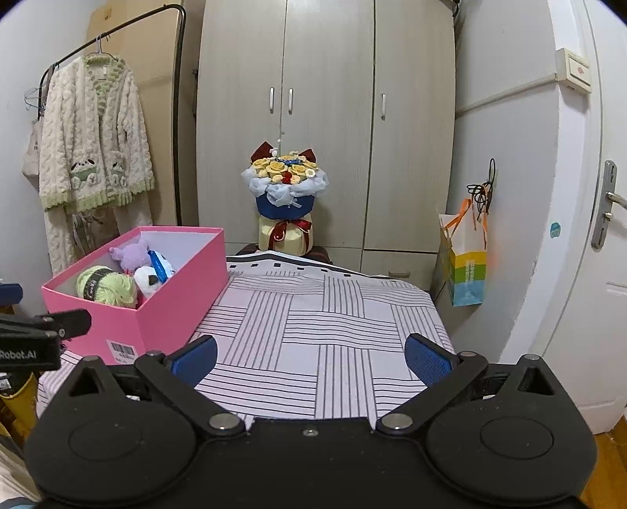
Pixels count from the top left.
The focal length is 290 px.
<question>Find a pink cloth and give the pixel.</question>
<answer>I can't tell, because I don't see any pink cloth.</answer>
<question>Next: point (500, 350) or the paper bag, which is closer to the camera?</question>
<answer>Point (500, 350).</answer>
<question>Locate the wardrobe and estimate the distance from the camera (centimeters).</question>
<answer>(333, 118), 101.0 cm</answer>
